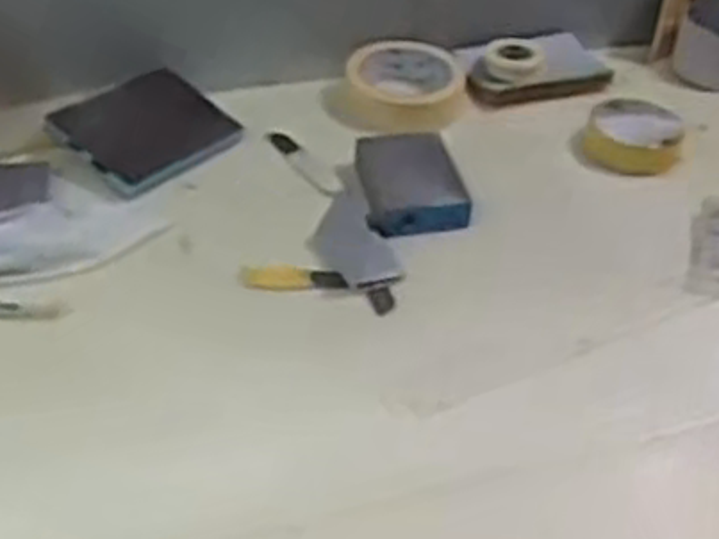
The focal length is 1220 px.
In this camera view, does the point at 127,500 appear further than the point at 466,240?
No

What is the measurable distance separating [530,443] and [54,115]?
1.428 feet

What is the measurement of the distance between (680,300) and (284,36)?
635 mm

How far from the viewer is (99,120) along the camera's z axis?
36.31 inches

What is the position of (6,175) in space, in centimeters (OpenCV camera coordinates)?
(-25.2, -6.7, 89.7)

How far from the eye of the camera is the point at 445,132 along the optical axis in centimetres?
93.4

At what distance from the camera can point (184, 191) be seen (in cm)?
90.0

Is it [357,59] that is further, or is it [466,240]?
[357,59]

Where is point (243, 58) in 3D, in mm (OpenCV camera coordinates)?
(-128, -234, 1361)

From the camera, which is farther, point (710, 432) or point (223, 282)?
point (223, 282)

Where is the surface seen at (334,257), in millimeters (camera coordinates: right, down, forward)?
(-17, -8, 855)

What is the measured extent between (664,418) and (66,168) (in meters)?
0.464

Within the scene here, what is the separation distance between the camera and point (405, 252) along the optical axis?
85.0 cm

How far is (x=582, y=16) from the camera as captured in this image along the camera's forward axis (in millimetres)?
1329

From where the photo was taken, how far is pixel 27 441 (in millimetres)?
720

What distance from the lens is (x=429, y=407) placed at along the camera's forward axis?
74.9 centimetres

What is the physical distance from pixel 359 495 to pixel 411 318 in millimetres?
146

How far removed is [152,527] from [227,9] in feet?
2.372

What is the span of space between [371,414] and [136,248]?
0.725 ft

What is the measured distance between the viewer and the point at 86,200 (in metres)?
0.885

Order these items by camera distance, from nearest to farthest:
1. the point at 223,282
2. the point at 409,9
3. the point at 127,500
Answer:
the point at 127,500, the point at 223,282, the point at 409,9

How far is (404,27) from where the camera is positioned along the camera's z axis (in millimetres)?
1264

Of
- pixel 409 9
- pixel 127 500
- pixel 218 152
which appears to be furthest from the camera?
pixel 409 9
